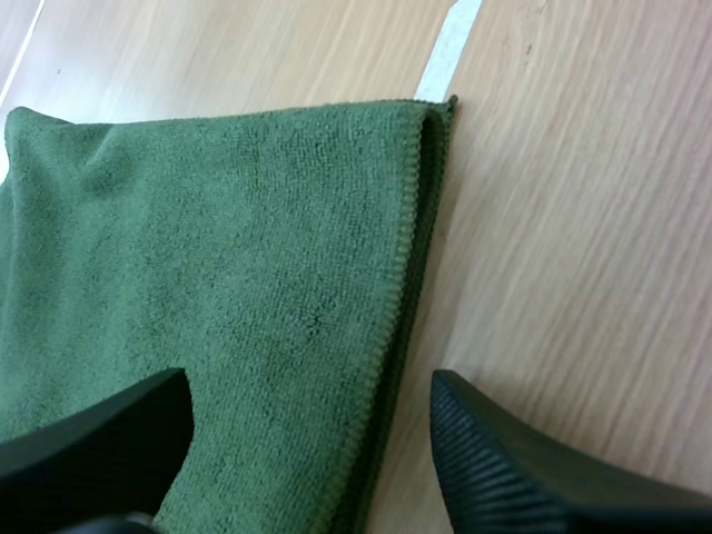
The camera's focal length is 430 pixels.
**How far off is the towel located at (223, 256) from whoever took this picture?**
Roughly 17.1 centimeters.

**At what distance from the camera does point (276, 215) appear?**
Roughly 15.9 centimeters.

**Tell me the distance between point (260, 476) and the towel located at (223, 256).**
Roughly 8.3 centimeters.

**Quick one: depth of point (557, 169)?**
Roughly 12.3 centimeters.

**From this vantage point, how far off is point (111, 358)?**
Roughly 19.3 centimeters.

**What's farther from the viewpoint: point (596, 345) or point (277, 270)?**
Point (277, 270).

